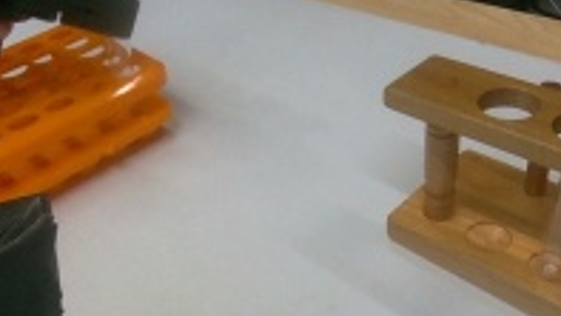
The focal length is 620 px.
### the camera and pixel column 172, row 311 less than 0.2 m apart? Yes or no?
No.

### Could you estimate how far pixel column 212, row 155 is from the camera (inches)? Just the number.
14.9

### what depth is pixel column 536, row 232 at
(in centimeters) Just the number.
26.9

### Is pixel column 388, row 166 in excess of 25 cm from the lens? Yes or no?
Yes.

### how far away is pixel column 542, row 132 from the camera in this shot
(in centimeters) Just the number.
21.1

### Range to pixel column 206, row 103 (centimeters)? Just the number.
42.8

